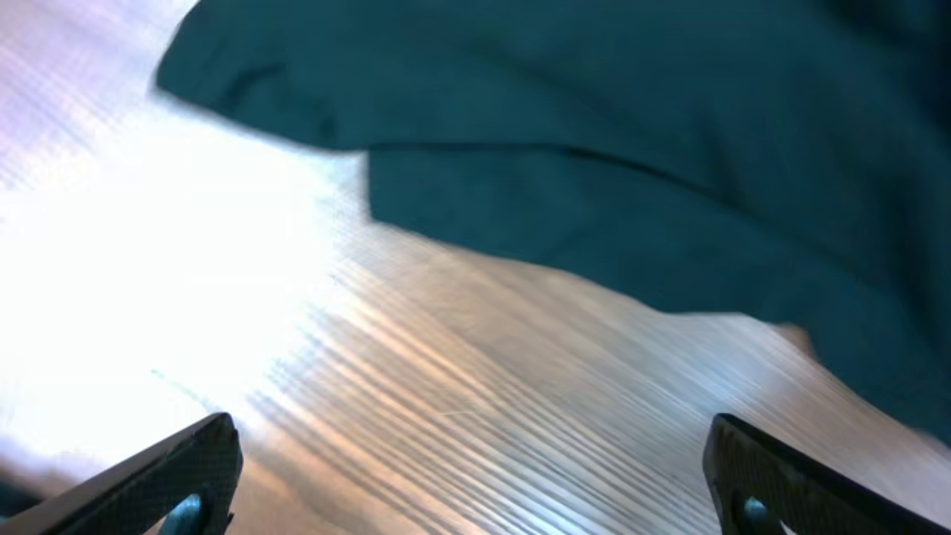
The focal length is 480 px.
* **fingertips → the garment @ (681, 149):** 21.9 centimeters
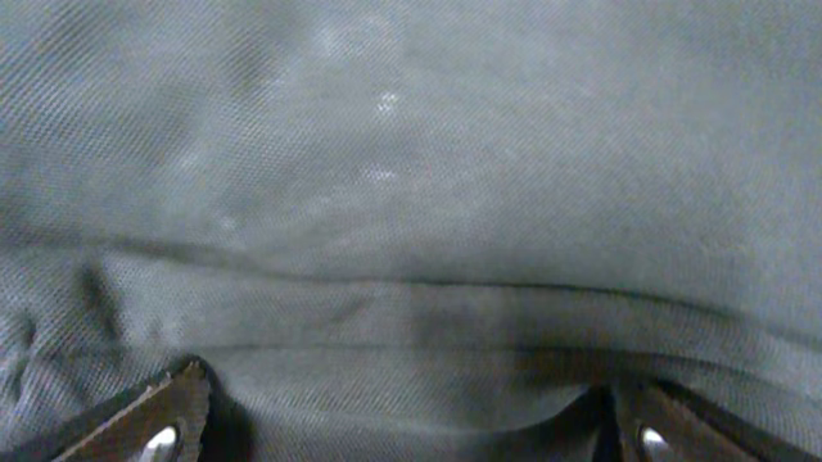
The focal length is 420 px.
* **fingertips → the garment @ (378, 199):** 4.3 centimeters
